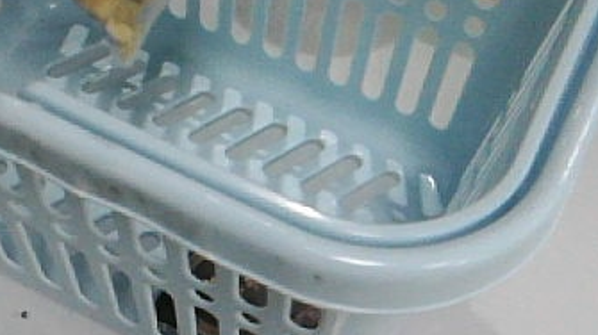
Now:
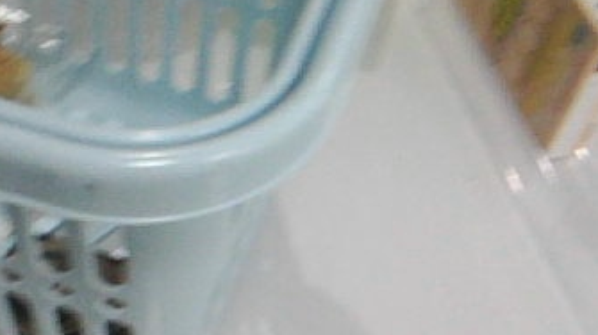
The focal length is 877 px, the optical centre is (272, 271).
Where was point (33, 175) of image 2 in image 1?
[268, 255]
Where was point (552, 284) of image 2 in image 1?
out of view
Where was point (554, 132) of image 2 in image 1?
out of view
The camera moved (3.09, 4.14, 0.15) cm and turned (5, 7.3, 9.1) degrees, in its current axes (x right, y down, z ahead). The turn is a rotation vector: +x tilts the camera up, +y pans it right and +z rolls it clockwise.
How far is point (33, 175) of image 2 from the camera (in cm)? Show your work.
Same point in image 1: (268, 255)
Lens distortion: small
With the camera's turn undone = (268, 255) rotated by (-5, -7.3, -9.1) degrees = (159, 341)
Disparity in y = 341 - 175 = 166 px
Pixels from centre = 341 - 271 = 70 px
Depth = (focal length * move down - pixels from centre * move ahead) / disparity = (877 * 4.14 - 70 * 0.15) / 166 = (3630.78 - 10.5) / 166 = 3620.28 / 166 = 21.8 cm
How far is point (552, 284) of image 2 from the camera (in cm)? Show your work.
Same point in image 1: out of view, so can't triangulate
Estimated depth ≈ 44.3 cm
